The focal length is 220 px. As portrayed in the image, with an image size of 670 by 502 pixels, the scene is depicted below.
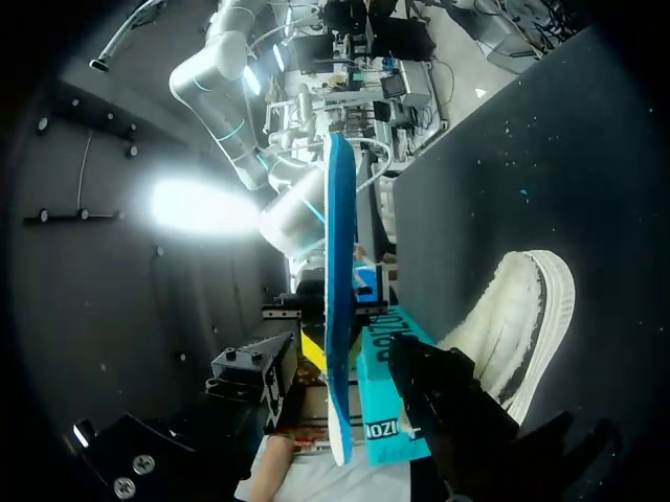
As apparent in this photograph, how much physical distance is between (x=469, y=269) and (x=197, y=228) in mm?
3615

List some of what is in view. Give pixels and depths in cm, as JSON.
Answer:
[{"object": "insole", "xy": [337, 304], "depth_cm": 9.1}]

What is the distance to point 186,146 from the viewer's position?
7.228 feet

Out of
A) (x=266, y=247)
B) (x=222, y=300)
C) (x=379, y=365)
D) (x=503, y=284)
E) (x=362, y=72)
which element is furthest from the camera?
(x=266, y=247)

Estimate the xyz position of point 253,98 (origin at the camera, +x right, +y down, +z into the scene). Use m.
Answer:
(-2.063, -3.633, 3.682)

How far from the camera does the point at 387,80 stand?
4.670 ft

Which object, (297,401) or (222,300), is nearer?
(297,401)

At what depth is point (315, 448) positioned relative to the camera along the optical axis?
5.955 ft

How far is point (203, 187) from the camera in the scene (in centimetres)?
281.8

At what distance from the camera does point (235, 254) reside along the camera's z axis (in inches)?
165.37

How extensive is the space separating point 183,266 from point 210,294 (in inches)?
33.58

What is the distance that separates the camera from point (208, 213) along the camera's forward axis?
2665 millimetres

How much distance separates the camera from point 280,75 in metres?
4.29

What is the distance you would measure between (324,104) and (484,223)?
2.19 meters

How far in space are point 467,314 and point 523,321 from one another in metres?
0.18

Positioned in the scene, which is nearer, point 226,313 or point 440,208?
point 440,208

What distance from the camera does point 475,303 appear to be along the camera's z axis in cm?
26.4

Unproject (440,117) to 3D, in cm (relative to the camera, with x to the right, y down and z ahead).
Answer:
(75.9, -113.6, 137.9)
